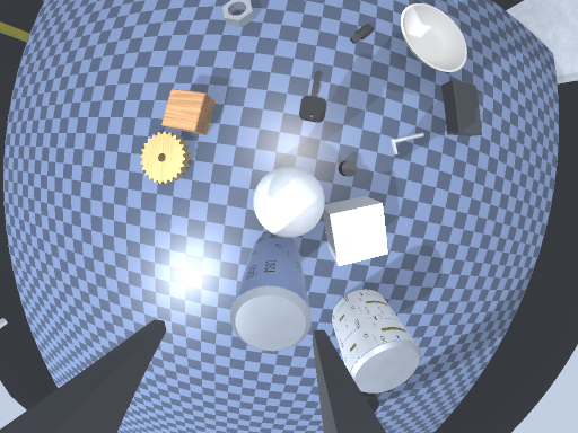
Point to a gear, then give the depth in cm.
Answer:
(173, 157), 23.6 cm

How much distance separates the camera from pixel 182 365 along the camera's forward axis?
0.313 metres

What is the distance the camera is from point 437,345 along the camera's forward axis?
12.56 inches

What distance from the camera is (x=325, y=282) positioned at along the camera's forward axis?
287 mm

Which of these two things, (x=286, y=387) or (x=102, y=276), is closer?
(x=102, y=276)

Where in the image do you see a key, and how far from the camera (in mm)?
[313,103], 242 mm

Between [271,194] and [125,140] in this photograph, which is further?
[125,140]

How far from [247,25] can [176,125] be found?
5.74 inches

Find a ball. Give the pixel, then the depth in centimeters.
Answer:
(289, 202), 19.9 centimeters

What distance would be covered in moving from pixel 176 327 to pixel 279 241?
8.12 inches

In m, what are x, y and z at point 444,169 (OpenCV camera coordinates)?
(0.192, -0.058, 0.262)

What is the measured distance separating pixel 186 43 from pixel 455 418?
9.330 ft

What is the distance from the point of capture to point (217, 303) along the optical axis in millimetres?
290

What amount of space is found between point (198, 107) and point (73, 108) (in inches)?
8.72

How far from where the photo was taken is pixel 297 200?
0.200 m

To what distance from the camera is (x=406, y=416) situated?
363 mm

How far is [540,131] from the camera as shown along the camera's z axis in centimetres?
25.0

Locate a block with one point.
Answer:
(355, 229)

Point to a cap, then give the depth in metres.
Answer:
[348,168], 0.243 metres

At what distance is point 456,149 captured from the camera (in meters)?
0.257

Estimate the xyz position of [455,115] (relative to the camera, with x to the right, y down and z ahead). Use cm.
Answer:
(19.4, -11.7, 22.7)

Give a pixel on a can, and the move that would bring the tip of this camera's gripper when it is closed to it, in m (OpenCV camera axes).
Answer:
(272, 297), offset (0.018, -0.013, 0.025)

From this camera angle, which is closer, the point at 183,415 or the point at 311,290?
the point at 311,290
